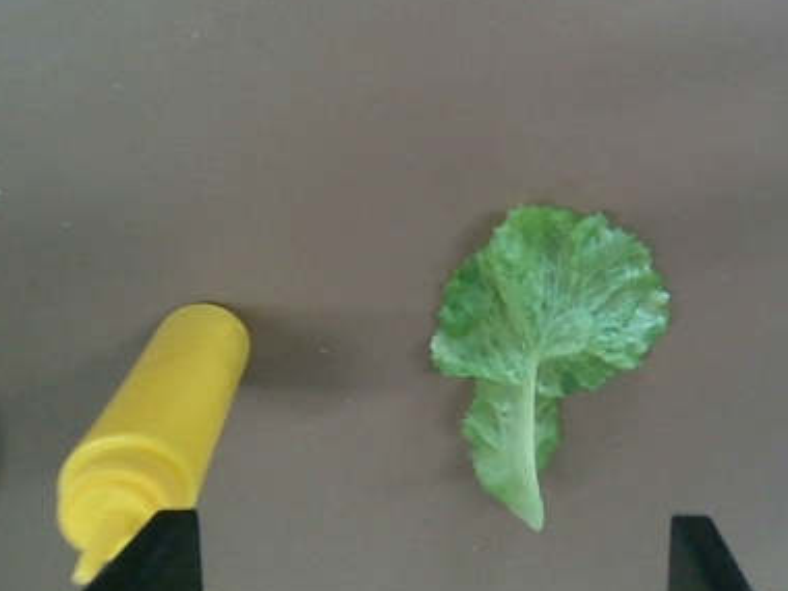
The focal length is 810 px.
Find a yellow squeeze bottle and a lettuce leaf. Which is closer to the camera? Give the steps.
Yellow squeeze bottle: pixel (142, 459), depth ~ 29.1 cm
Lettuce leaf: pixel (556, 307), depth ~ 41.3 cm
Depths: 29.1 < 41.3
Closer to the camera: yellow squeeze bottle
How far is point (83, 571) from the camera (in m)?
0.272
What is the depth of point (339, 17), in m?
0.374
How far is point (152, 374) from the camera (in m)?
0.350
